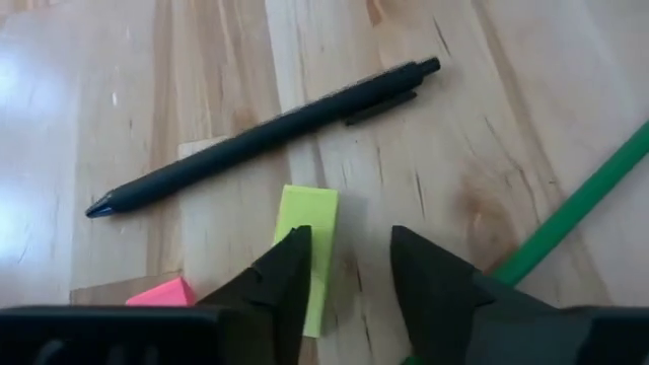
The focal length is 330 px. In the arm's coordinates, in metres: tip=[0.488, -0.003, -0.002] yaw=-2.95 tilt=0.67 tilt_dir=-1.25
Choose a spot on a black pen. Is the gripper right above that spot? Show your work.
Black pen: at (266, 132)
Spot straight below the gripper: (357, 246)
Gap right in the picture ≈ -0.033 m
Gap up in the picture ≈ 0.042 m
Picture right, in the arm's axes = (cos(yaw), sin(yaw)) = (cos(-2.95), sin(-2.95)) = (-0.982, -0.190)
Picture up, in the arm's axes = (-sin(yaw), cos(yaw)) = (0.190, -0.982)
Move = gap right × picture right + gap up × picture up = -0.033 × (-0.982, -0.190) + 0.042 × (0.190, -0.982) = (0.040, -0.035) m
Target = tip + move = (0.488, -0.003) + (0.040, -0.035) = (0.528, -0.038) m
Distance to move = √(0.040² + (-0.035)²) = 0.053 m
Lined up (within 0.02 m)? 0.053 ≥ 0.02, so no
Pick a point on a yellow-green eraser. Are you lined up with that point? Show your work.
Yellow-green eraser: at (313, 208)
Spot straight below the gripper: (357, 246)
Gap right in the picture ≈ -0.014 m
Gap up in the picture ≈ 0.012 m
Picture right, in the arm's axes = (cos(yaw), sin(yaw)) = (cos(-2.95), sin(-2.95)) = (-0.982, -0.190)
Picture up, in the arm's axes = (-sin(yaw), cos(yaw)) = (0.190, -0.982)
Move = gap right × picture right + gap up × picture up = -0.014 × (-0.982, -0.190) + 0.012 × (0.190, -0.982) = (0.016, -0.009) m
Target = tip + move = (0.488, -0.003) + (0.016, -0.009) = (0.504, -0.012) m
Distance to move = √(0.016² + (-0.009)²) = 0.018 m
Lined up (within 0.02 m)? 0.018 < 0.02, so yes
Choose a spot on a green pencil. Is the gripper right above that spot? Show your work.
Green pencil: at (581, 206)
Spot straight below the gripper: (357, 246)
Gap right in the picture ≈ 0.077 m
Gap up in the picture ≈ 0.012 m
Picture right, in the arm's axes = (cos(yaw), sin(yaw)) = (cos(-2.95), sin(-2.95)) = (-0.982, -0.190)
Picture up, in the arm's axes = (-sin(yaw), cos(yaw)) = (0.190, -0.982)
Move = gap right × picture right + gap up × picture up = 0.077 × (-0.982, -0.190) + 0.012 × (0.190, -0.982) = (-0.073, -0.026) m
Target = tip + move = (0.488, -0.003) + (-0.073, -0.026) = (0.415, -0.029) m
Distance to move = √((-0.073)² + (-0.026)²) = 0.077 m
Lined up (within 0.02 m)? 0.077 ≥ 0.02, so no
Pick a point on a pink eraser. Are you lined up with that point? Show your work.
Pink eraser: at (162, 295)
Spot straight below the gripper: (357, 246)
Gap right in the picture ≈ -0.066 m
Gap up in the picture ≈ -0.017 m
Picture right, in the arm's axes = (cos(yaw), sin(yaw)) = (cos(-2.95), sin(-2.95)) = (-0.982, -0.190)
Picture up, in the arm's axes = (-sin(yaw), cos(yaw)) = (0.190, -0.982)
Move = gap right × picture right + gap up × picture up = -0.066 × (-0.982, -0.190) + (-0.017) × (0.190, -0.982) = (0.062, 0.029) m
Target = tip + move = (0.488, -0.003) + (0.062, 0.029) = (0.550, 0.026) m
Distance to move = √(0.062² + 0.029²) = 0.068 m
Lined up (within 0.02 m)? 0.068 ≥ 0.02, so no
